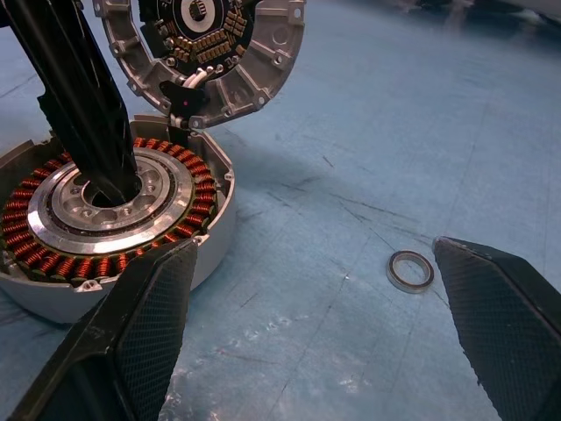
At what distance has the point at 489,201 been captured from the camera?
201 millimetres

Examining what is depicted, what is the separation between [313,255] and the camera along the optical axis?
0.530 feet

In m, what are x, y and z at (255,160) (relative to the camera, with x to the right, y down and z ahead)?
(-0.012, -0.031, 0.205)

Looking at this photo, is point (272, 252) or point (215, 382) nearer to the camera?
point (215, 382)

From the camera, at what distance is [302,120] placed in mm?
239

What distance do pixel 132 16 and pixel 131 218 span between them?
0.094 metres

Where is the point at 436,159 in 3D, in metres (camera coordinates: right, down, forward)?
(0.104, -0.035, 0.224)

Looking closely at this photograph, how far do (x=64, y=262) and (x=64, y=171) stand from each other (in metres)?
0.045

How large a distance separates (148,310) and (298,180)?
0.139 m

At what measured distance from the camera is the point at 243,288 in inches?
5.78

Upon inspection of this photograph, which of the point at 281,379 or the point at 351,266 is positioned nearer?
the point at 281,379

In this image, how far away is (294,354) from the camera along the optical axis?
12.9 centimetres

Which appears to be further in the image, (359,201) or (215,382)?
(359,201)

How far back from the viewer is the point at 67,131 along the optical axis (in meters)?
0.113

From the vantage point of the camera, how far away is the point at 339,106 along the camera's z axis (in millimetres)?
257

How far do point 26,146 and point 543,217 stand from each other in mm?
264

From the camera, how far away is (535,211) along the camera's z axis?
199mm

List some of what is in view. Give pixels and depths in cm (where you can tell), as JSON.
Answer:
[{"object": "lid", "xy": [206, 53], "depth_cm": 15.0}, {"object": "small loose metal ring", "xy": [411, 271]}]
